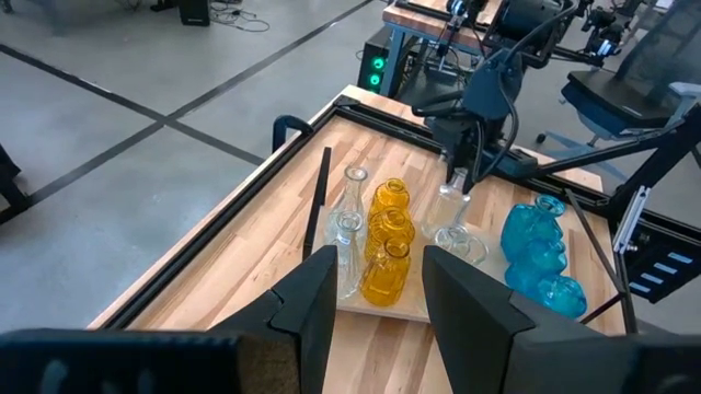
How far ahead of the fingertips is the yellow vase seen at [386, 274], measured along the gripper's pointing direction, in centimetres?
33.7 centimetres from the fingertips.

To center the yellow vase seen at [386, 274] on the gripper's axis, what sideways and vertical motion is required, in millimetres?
The gripper should go 35 millimetres to the right and 213 millimetres down.

